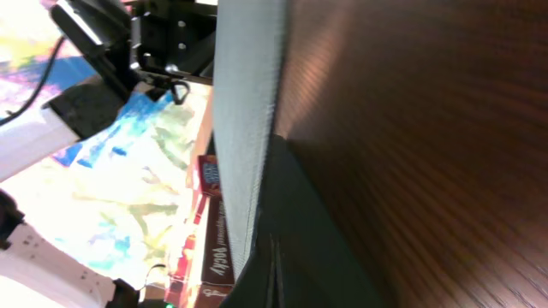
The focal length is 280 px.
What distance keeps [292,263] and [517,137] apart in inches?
4.09

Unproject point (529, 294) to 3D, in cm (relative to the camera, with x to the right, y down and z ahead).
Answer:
(8.9, 4.9, 9.6)

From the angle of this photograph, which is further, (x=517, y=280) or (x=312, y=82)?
(x=312, y=82)

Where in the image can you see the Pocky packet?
[217,256]

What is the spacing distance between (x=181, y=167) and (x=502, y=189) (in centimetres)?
129.5

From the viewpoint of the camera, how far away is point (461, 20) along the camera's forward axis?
0.140 m

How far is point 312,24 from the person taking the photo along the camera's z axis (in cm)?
30.2

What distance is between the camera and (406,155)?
15.4cm

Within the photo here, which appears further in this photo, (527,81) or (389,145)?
(389,145)

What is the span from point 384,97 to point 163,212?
135.8 cm

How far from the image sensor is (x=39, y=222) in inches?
48.32

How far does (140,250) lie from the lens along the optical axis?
1.386 meters

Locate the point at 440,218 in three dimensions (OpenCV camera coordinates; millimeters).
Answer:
(79, 31, 129)

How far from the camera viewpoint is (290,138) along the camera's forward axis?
0.957 feet

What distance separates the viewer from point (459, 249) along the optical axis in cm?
11.9

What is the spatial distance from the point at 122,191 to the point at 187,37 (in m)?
1.219

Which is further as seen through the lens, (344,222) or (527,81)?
(344,222)

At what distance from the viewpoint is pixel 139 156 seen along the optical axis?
1.247 m
